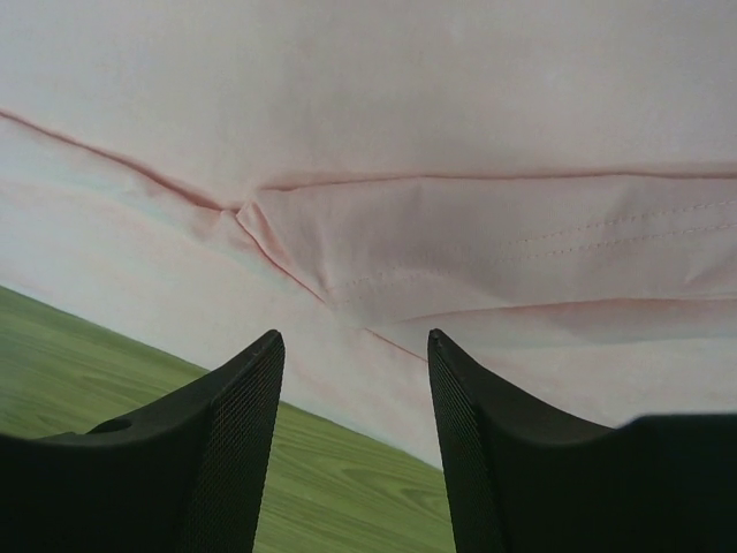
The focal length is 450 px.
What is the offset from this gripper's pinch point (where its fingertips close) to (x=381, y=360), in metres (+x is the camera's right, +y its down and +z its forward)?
(0.011, 0.019, 0.064)

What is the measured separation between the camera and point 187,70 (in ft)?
0.56

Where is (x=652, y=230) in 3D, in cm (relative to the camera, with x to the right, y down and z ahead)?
(9.4, -1.6, 15.0)

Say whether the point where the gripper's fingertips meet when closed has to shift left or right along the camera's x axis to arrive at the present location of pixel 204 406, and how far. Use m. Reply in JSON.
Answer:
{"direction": "left", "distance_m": 0.026}

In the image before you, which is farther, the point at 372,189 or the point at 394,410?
the point at 394,410

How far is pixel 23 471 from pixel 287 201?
15.0cm

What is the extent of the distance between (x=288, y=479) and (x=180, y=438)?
0.24 metres

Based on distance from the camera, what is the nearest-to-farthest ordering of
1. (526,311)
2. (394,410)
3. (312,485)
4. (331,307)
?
(526,311), (331,307), (394,410), (312,485)

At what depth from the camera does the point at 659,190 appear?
0.14 metres

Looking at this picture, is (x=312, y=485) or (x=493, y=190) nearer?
(x=493, y=190)

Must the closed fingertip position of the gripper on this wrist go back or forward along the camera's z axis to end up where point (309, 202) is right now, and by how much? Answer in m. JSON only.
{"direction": "forward", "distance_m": 0.034}

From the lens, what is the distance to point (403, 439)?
23.6cm

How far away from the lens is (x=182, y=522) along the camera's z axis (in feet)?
0.24

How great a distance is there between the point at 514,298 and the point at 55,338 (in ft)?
0.93

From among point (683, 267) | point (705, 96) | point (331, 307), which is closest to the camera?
point (705, 96)

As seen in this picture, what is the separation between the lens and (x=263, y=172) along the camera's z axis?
183 mm

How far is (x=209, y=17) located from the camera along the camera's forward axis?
15.9cm

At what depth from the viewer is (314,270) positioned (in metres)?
0.20

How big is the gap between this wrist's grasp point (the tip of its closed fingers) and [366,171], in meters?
0.06

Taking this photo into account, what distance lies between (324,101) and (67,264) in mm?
184

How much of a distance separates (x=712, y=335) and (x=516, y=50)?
0.12 m

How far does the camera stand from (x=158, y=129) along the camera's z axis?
0.616 feet

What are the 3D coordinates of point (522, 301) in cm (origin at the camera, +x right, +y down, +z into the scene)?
(5.9, 0.9, 17.7)

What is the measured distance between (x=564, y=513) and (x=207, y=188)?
0.602 ft

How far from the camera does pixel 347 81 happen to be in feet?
0.51

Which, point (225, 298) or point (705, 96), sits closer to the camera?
point (705, 96)

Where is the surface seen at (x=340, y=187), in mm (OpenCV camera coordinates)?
(-12, -36, 176)
